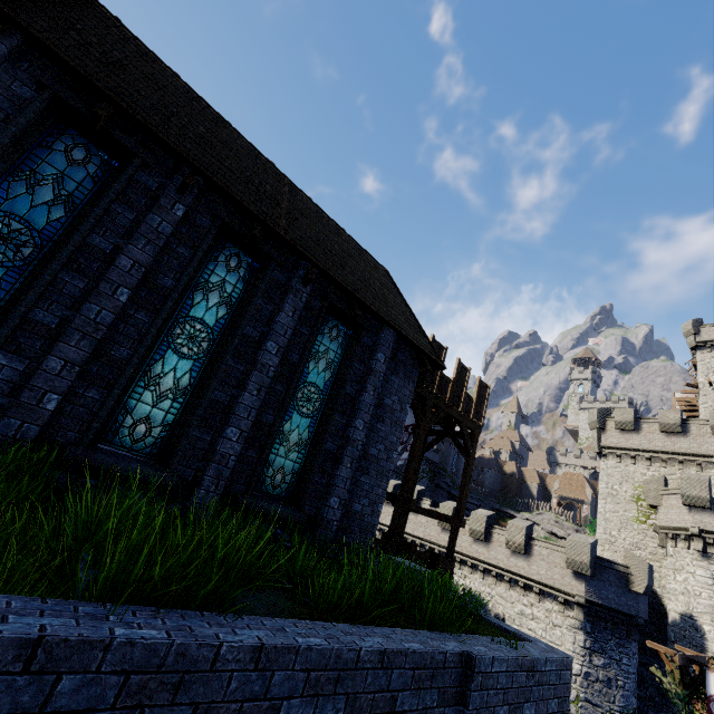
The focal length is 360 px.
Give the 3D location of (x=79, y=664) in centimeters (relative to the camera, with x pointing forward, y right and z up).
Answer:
(212, -165, -183)

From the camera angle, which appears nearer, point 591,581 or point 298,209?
point 298,209

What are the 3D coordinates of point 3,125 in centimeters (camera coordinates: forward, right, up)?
(537, -531, 348)

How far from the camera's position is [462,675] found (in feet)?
14.5

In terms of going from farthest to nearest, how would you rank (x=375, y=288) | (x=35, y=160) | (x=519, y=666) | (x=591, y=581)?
(x=591, y=581) > (x=375, y=288) > (x=35, y=160) > (x=519, y=666)

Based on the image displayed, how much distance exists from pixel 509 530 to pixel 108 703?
28.8m

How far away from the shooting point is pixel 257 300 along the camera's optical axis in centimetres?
769

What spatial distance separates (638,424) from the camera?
3028 cm

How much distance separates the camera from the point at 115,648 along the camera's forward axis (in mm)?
2236

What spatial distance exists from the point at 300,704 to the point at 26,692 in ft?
6.62

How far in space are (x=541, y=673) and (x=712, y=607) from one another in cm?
2561

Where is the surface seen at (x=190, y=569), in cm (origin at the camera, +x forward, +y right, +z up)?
(307, -144, -183)

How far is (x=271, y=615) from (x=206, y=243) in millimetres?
6343

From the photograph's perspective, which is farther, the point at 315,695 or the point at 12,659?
the point at 315,695

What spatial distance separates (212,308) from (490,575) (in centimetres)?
2853

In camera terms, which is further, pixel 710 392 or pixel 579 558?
pixel 710 392

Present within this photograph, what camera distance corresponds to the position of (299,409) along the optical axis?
8539 millimetres

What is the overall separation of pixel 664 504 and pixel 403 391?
2678 cm

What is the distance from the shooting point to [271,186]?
30.6 ft

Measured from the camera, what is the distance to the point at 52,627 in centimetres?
212

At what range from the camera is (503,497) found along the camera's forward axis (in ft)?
230

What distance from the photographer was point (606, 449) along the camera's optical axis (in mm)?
31188

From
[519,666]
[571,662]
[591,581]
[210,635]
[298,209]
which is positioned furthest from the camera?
[591,581]
